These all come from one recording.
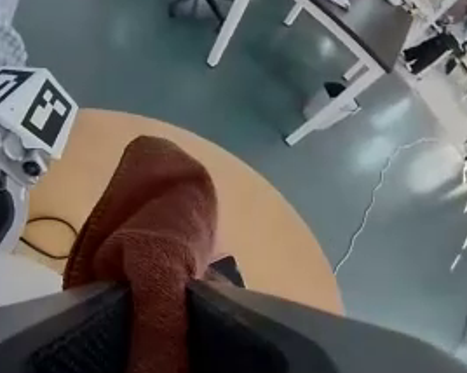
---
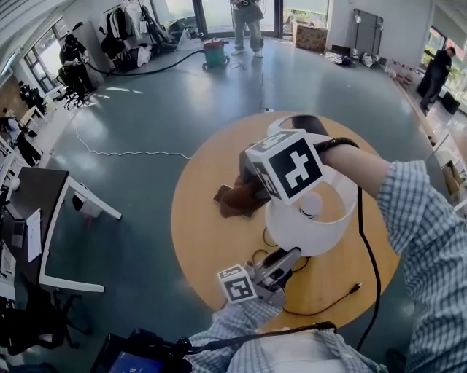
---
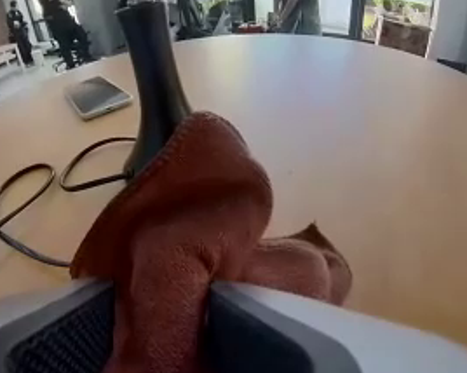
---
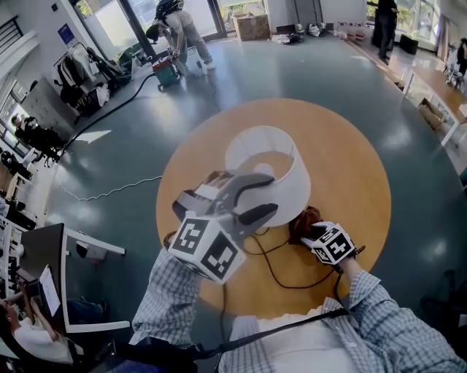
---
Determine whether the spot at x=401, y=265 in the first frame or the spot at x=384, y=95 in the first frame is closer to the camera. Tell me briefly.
The spot at x=401, y=265 in the first frame, by the look of it.

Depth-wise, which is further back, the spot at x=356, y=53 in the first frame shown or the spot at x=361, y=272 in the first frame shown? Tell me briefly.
The spot at x=361, y=272 in the first frame shown is farther.

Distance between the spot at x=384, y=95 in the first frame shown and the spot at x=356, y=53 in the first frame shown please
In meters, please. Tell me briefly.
Around 1.75 m.

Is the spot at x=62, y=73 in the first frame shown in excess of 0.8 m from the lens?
Yes

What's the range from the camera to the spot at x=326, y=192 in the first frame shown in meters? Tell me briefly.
Somewhere near 1.71 m.

